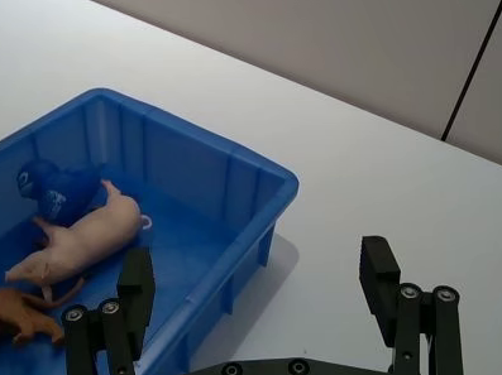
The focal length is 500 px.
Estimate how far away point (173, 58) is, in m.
0.57
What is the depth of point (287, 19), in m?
0.55
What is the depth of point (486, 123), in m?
0.48
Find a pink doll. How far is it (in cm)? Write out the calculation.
Location: (80, 244)
Opposite edges: (16, 282), (128, 196)
Size in the image = √((128 − 16)² + (282 − 196)²) = 141 px
Real size ≈ 8.9 cm
Distance from the camera = focal length × real size ÷ size in the image = 500 × 8.9 ÷ 141 = 31.6 cm
